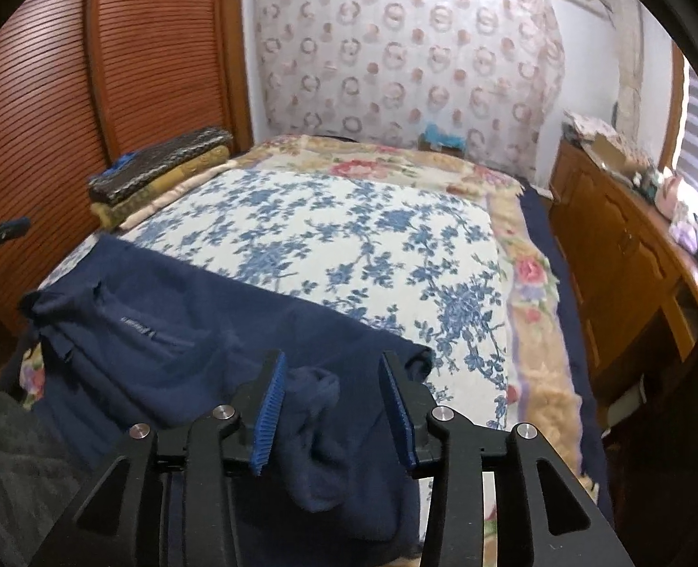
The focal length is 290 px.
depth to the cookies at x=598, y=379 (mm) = Can't see any cookies.
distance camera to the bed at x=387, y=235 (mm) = 372
